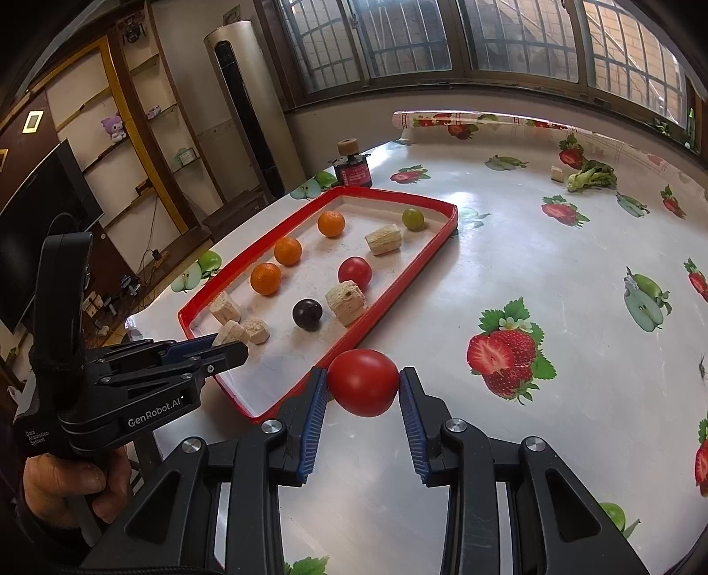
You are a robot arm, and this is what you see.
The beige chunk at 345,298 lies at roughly 8.7 in from the camera.
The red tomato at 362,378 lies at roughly 4.4 in from the camera.
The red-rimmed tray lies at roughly 8.9 in from the camera.
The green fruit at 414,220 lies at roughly 11.9 in from the camera.
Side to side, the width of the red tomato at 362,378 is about 1.3 in.
